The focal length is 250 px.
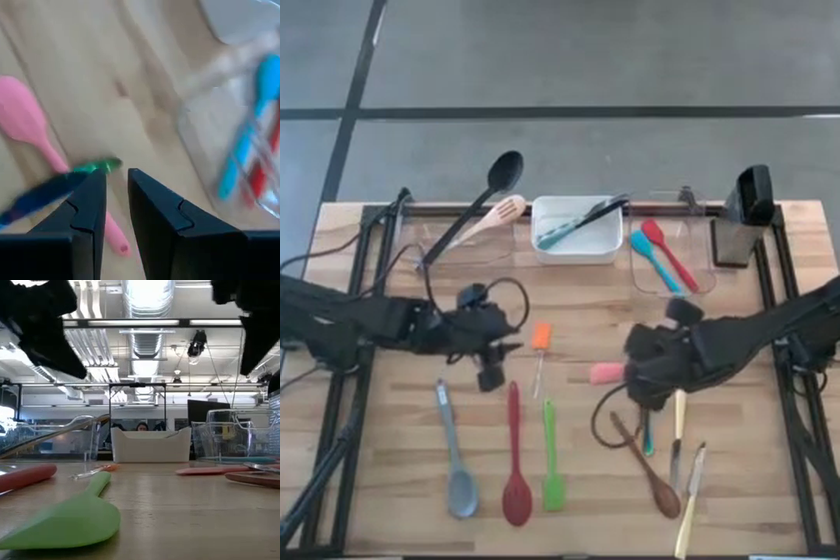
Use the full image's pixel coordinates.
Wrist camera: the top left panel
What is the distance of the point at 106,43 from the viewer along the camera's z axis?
263 millimetres

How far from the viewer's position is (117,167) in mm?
252

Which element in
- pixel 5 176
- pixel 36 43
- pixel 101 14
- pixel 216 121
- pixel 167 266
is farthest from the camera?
pixel 216 121

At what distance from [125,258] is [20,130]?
0.16m

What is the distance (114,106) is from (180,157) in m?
0.09

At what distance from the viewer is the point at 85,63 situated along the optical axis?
0.822ft

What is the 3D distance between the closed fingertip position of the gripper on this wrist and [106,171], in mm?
134

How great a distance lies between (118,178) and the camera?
0.840 ft

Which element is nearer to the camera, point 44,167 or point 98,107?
point 44,167

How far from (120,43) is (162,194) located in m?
0.23

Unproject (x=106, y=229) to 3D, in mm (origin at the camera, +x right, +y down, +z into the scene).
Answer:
(-32, 86, 242)

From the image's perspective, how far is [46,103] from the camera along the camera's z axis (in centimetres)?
23.0

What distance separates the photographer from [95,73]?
255 millimetres

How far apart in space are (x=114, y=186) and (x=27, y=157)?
90 mm

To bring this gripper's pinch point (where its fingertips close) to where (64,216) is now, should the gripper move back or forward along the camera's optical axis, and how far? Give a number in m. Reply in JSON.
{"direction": "back", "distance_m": 0.046}

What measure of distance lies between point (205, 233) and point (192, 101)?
0.26 m

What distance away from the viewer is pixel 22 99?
216mm

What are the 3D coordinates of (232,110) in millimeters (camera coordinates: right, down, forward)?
(110, -36, 331)

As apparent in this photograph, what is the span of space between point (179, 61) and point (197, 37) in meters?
0.04

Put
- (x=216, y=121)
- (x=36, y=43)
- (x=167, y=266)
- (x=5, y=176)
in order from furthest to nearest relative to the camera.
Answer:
(x=216, y=121) → (x=36, y=43) → (x=5, y=176) → (x=167, y=266)

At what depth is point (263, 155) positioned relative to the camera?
34.4 centimetres

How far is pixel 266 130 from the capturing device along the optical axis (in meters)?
0.35

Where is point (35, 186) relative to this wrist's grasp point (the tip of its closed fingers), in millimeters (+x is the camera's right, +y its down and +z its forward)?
(-86, 24, 109)

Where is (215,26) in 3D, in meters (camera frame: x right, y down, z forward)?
(0.088, -0.137, 0.320)

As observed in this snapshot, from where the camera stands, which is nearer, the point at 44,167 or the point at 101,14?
the point at 44,167

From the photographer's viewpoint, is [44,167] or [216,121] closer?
[44,167]

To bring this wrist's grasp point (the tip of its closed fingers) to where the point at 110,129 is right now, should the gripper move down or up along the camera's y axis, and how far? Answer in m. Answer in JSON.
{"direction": "up", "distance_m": 0.028}
